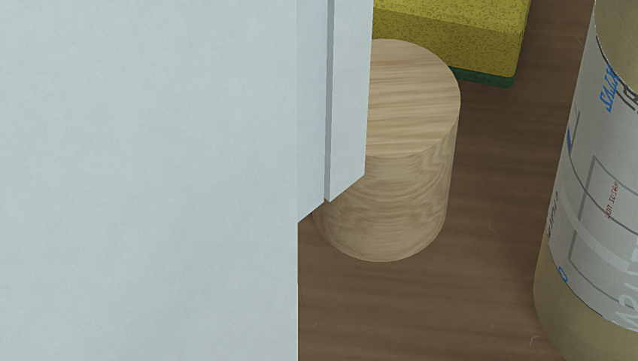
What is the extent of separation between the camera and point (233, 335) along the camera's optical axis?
36.2cm

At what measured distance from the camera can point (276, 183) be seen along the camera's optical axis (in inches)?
12.99

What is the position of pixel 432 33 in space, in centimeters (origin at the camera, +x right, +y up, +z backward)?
(4.2, 5.4, -62.4)

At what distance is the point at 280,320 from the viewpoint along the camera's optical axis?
37.5 cm

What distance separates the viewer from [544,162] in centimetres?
62.2

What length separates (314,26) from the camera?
0.36 m

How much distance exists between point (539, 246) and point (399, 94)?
0.09 meters

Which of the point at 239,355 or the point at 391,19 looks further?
the point at 391,19

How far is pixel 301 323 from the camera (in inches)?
22.98

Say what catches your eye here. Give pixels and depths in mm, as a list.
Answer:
- cylinder [399,158]: 545 mm

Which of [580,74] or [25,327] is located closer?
[25,327]

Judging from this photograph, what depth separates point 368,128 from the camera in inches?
21.68

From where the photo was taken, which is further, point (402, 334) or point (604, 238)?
point (402, 334)

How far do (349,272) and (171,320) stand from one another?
0.865 ft

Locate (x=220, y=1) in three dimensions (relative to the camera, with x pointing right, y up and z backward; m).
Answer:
(-0.016, 0.029, -0.272)

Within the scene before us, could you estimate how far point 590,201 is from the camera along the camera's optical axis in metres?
0.51

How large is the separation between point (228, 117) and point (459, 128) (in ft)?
1.11

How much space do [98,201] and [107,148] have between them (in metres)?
0.01
